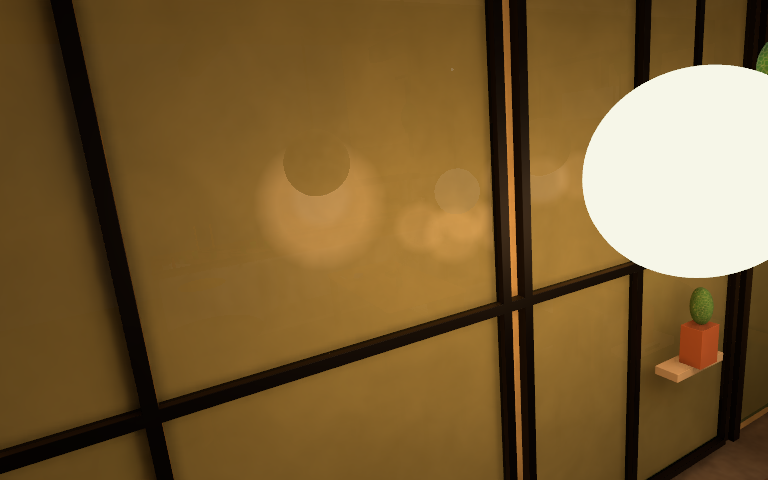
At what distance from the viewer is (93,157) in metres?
1.349

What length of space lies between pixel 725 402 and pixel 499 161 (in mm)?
2693

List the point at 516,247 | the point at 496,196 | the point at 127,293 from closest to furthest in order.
the point at 127,293, the point at 496,196, the point at 516,247

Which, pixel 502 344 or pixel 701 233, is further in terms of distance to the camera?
pixel 502 344

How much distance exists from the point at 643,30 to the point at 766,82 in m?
1.856

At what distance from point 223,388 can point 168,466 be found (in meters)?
0.298

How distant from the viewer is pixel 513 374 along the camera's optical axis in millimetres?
2267

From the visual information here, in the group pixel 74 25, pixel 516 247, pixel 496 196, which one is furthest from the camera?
pixel 516 247

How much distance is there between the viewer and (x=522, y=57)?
2004 mm

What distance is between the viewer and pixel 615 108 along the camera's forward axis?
3.002 ft

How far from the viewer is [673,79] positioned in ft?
2.747

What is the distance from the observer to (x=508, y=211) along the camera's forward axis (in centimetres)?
209.8

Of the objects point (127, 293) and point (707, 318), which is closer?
point (127, 293)

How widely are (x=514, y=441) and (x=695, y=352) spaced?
119.1cm

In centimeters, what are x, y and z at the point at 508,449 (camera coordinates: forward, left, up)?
(233.6, -61.5, -103.4)

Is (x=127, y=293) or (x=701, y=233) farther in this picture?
(x=127, y=293)

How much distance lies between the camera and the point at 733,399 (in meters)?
3.358

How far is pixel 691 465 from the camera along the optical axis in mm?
3183

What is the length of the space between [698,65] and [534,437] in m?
2.033

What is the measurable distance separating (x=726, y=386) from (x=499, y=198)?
2510 millimetres

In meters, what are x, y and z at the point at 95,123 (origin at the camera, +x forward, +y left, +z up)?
(1.339, 0.816, 0.330)

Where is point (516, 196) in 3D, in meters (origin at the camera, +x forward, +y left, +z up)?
(2.157, -0.604, 0.198)

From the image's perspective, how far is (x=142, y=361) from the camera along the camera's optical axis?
1.491 metres
